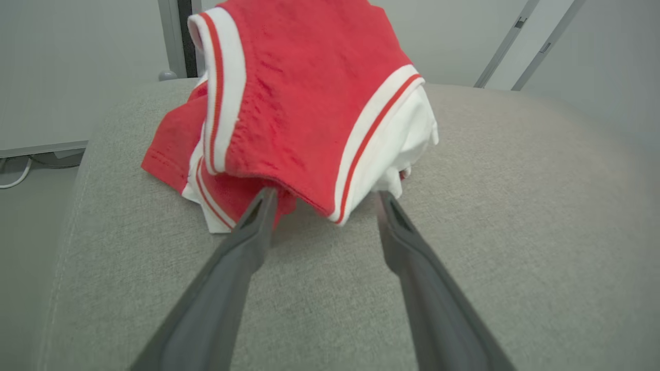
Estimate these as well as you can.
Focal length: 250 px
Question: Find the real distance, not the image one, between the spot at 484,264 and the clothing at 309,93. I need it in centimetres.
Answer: 17.8

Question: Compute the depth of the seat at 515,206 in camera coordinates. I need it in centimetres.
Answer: 24.5

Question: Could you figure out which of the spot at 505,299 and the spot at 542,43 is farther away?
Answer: spot at 542,43

